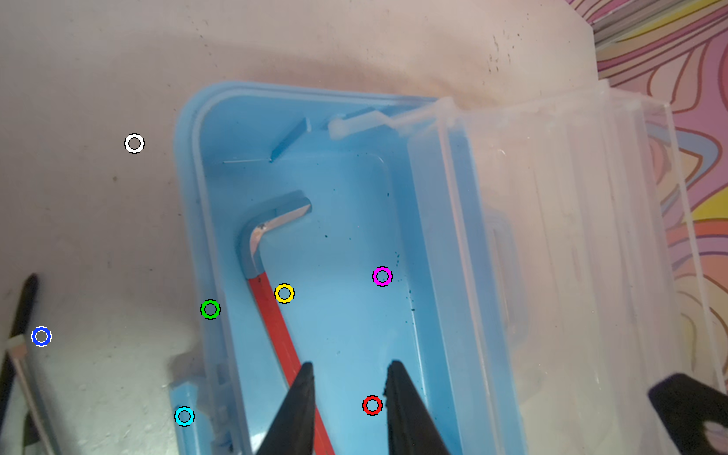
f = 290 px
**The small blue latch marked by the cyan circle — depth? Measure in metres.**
0.137

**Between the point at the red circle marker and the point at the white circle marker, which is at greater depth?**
point at the red circle marker

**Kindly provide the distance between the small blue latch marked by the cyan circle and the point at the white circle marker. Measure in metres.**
0.127

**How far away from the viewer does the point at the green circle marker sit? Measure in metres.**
0.096

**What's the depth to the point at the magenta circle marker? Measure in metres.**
0.220

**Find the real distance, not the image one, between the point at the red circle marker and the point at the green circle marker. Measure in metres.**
0.152

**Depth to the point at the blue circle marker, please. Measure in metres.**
0.119

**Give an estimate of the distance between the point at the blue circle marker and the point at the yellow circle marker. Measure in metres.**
0.107

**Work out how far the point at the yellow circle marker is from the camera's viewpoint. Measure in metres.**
0.177

